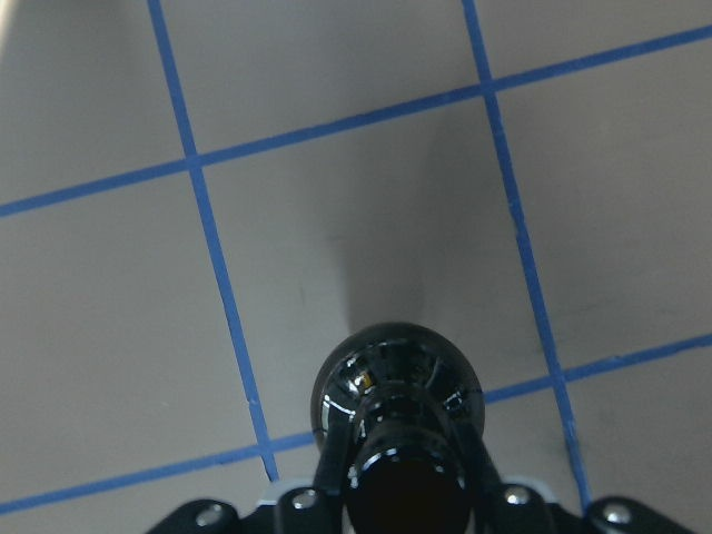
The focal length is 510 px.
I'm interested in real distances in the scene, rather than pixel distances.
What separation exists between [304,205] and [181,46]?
0.518 ft

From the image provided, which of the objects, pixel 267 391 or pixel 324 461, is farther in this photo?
pixel 267 391

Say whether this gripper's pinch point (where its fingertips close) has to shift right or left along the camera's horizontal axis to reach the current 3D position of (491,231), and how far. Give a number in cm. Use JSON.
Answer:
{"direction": "right", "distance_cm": 9.2}

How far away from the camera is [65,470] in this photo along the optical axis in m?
0.419

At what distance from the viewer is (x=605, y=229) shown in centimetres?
41.0

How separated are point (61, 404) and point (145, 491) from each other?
0.321 feet

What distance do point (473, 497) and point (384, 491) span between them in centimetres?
2.2

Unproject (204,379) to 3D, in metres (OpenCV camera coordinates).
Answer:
(-0.127, 0.092, 0.416)

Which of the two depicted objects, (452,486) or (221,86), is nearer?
(452,486)

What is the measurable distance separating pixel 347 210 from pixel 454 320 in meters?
0.123

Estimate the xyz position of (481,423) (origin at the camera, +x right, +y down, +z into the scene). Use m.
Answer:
(0.054, 0.071, 0.232)

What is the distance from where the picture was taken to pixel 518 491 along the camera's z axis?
0.374ft

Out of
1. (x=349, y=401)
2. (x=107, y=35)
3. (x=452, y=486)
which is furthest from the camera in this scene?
(x=107, y=35)

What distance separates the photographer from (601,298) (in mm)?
412

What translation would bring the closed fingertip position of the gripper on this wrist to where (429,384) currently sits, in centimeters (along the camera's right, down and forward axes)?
(1.7, -1.0, 5.1)

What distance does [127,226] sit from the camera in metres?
0.411

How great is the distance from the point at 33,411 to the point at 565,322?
17.20 inches

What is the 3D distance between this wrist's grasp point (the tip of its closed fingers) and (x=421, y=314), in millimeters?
256

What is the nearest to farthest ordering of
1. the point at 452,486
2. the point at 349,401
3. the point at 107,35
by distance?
the point at 452,486 < the point at 349,401 < the point at 107,35

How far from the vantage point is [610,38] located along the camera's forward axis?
40.4cm

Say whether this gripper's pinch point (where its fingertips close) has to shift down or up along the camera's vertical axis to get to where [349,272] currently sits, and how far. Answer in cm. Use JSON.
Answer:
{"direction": "up", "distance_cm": 5.4}

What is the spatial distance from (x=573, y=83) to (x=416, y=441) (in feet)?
1.191

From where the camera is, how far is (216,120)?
40.8 centimetres

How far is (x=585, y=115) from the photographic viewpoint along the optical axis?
16.01 inches

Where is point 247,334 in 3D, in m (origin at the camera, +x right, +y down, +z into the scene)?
(-0.091, 0.055, 0.414)

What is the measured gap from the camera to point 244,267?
0.412 meters

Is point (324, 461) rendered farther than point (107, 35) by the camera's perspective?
No
